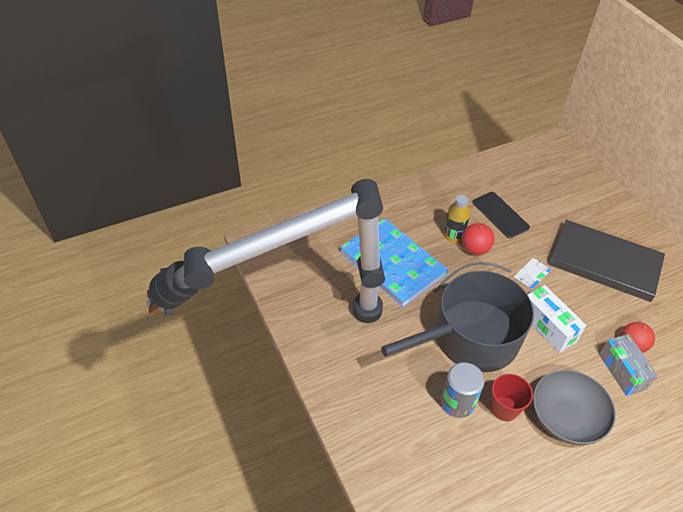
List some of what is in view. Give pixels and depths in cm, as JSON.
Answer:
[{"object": "cup", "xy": [510, 396], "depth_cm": 140.3}, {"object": "card", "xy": [532, 273], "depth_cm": 163.3}, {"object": "box", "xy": [555, 320], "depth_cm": 145.9}, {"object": "bowl", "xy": [574, 407], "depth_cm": 139.8}]

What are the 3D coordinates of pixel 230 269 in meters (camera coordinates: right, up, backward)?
(-0.417, -0.050, -2.469)

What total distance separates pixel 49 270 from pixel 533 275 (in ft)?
5.795

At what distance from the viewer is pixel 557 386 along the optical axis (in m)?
1.415

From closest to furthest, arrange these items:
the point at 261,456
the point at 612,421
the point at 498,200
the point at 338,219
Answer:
the point at 338,219
the point at 612,421
the point at 498,200
the point at 261,456

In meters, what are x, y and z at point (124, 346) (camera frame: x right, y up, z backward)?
(-0.745, -0.309, -2.246)

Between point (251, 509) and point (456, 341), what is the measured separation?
2.957ft

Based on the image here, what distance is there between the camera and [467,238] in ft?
5.344

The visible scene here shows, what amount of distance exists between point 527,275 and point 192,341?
1190 mm

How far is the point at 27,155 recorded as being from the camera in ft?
7.256

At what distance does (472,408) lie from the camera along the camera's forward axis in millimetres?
1359

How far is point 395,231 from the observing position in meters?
1.686

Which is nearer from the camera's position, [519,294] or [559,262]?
[519,294]

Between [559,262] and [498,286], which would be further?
[559,262]

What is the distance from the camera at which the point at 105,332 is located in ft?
7.480

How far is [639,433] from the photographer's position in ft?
4.483

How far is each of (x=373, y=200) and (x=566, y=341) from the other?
0.578 m

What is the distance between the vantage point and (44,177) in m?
2.300
